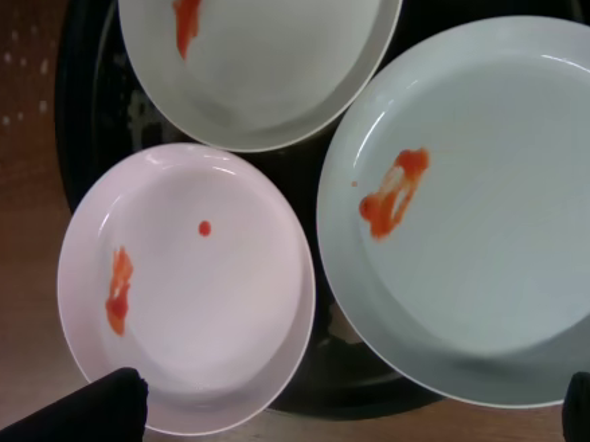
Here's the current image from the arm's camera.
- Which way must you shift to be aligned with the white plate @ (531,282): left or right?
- Right
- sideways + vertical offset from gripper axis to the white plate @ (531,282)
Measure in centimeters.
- 9.4 cm right and 4.7 cm down
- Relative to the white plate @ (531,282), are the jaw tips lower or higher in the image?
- Lower
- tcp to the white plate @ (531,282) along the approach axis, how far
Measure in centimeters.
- 12.7 cm
